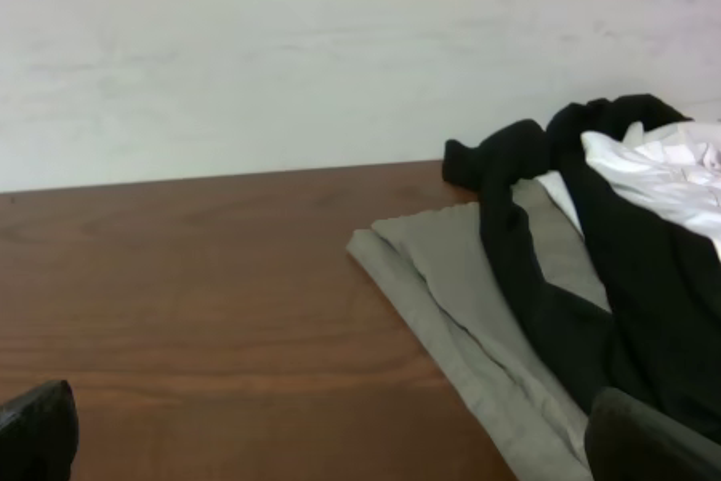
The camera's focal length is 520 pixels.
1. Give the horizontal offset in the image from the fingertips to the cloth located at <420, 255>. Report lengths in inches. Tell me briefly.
Approximately 2.7 inches right.
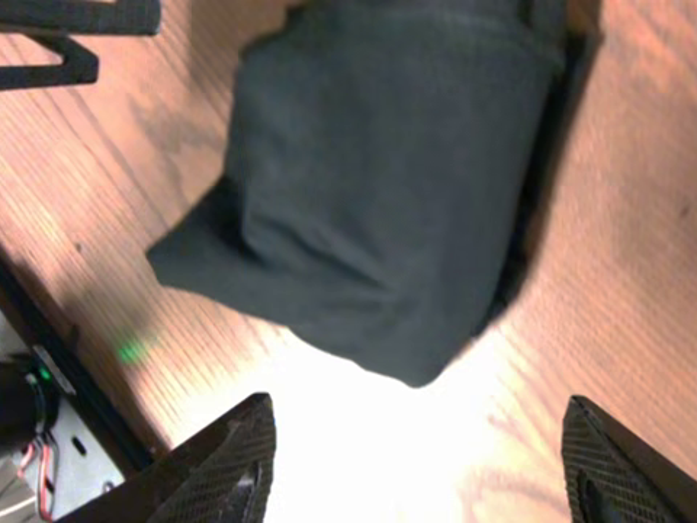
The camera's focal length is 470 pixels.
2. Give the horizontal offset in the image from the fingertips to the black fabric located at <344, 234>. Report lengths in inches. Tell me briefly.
Approximately 1.5 inches left.
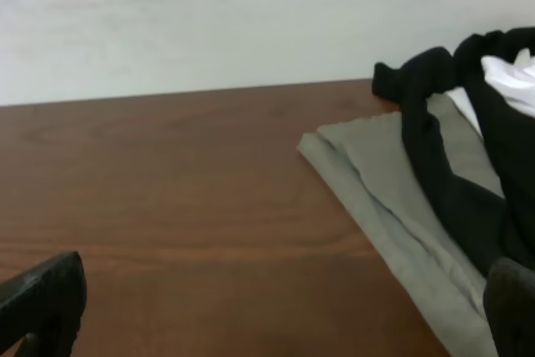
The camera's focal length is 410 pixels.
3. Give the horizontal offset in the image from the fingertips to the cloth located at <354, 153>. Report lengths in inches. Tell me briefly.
Approximately 2.7 inches right.
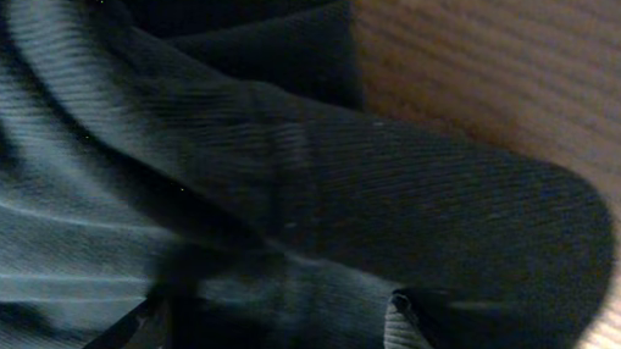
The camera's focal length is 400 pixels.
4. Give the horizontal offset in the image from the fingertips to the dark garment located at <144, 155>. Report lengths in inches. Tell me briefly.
Approximately 1.1 inches left.
